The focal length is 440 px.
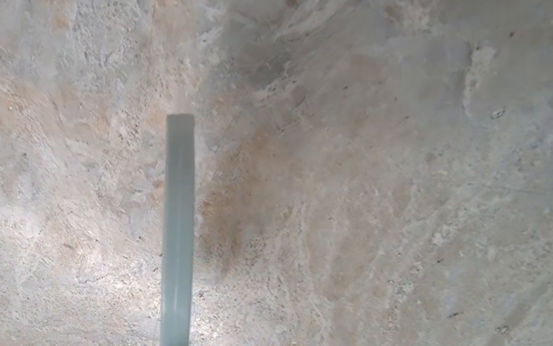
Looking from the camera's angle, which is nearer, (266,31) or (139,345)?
(266,31)

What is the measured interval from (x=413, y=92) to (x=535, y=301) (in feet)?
0.36

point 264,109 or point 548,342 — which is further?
point 548,342

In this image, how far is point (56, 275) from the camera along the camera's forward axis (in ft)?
0.75

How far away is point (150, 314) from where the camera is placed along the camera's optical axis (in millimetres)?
234

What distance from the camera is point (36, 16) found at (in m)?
0.21

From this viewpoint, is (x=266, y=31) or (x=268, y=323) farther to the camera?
(x=268, y=323)

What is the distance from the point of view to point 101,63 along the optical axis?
21.2cm

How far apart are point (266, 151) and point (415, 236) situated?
0.261 feet

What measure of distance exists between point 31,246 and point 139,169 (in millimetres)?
79

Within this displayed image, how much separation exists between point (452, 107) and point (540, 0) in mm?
42

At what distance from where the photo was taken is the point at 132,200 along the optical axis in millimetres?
223

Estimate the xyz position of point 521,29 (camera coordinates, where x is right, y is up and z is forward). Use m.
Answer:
(0.089, 0.047, 0.217)

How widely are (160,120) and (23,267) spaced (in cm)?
11.4

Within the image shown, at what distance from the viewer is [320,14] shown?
213mm

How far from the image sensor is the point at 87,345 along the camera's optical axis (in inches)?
9.29

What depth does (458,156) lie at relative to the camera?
0.737 ft

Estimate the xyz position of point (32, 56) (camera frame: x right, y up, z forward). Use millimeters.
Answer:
(-120, 55, 210)

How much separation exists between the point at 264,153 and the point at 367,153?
0.04 meters

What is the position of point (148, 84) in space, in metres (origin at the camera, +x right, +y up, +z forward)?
(-0.062, 0.039, 0.214)

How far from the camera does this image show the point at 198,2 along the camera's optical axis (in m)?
0.21
